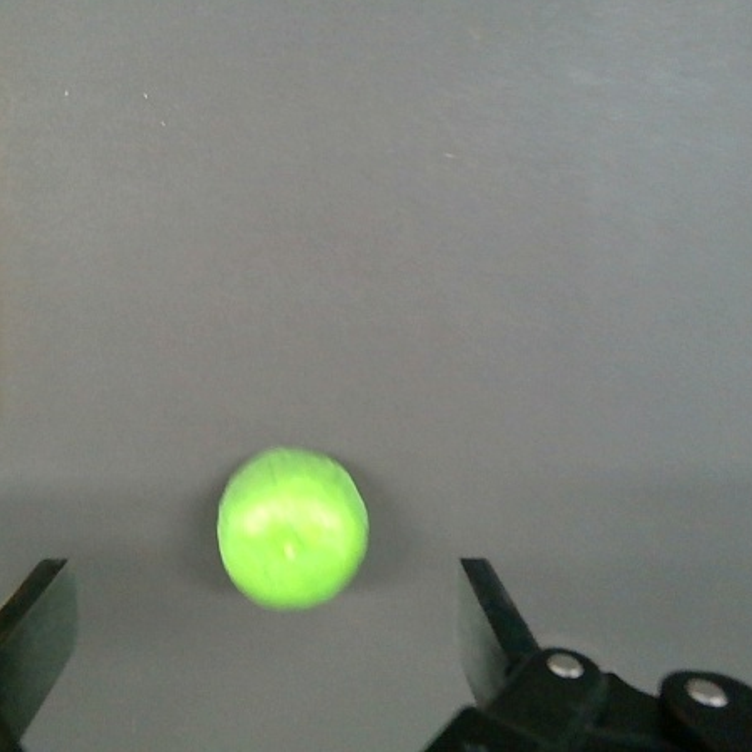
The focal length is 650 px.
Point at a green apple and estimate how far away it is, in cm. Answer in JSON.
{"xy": [293, 525], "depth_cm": 29.5}
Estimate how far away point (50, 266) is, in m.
0.350
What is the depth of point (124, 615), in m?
0.365
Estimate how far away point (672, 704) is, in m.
0.094
